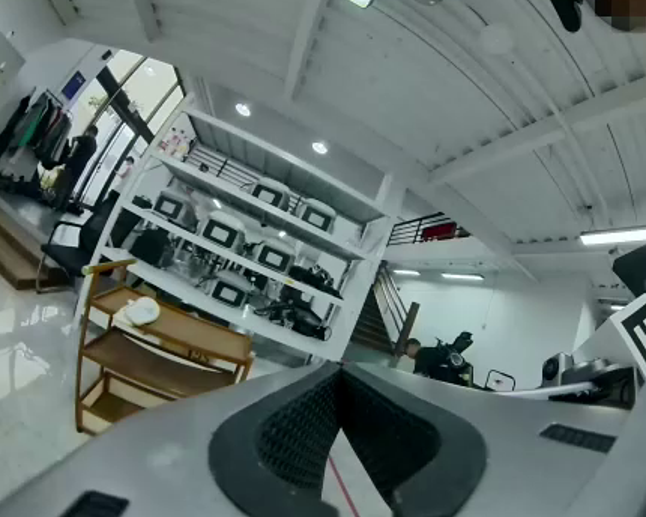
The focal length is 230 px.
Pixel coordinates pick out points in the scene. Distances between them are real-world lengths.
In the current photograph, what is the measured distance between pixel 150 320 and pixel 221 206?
1.585 meters

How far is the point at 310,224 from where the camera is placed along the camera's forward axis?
1787 mm

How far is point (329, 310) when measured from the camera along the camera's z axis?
2309mm

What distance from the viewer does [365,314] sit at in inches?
198.23

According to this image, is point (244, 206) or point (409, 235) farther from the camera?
point (409, 235)

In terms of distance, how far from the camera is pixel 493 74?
1.134m

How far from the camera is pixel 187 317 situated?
3.166 ft

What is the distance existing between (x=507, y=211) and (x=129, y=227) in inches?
168.33

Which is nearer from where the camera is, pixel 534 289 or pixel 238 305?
pixel 238 305

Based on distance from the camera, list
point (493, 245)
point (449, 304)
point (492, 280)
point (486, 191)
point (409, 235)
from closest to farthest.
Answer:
point (486, 191)
point (493, 245)
point (492, 280)
point (449, 304)
point (409, 235)

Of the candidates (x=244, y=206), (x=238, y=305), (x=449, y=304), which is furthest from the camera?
(x=449, y=304)

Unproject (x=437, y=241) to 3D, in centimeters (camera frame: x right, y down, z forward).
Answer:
(281.7, -42.2, 518.1)

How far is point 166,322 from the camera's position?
821mm

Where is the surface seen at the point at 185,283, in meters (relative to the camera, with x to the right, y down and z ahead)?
(-1.102, 0.200, 1.682)

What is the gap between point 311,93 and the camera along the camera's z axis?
218.5cm

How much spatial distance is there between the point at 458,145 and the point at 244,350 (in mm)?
2571

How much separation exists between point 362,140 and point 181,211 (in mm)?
1992

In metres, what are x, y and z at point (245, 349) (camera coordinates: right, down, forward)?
(-0.341, 0.399, 0.941)

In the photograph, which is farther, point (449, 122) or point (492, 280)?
point (492, 280)

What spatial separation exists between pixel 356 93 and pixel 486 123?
1.270 metres

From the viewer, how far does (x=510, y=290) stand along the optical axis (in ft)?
12.587

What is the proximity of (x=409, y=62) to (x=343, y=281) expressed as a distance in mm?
2107

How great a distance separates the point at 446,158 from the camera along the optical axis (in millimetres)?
2242
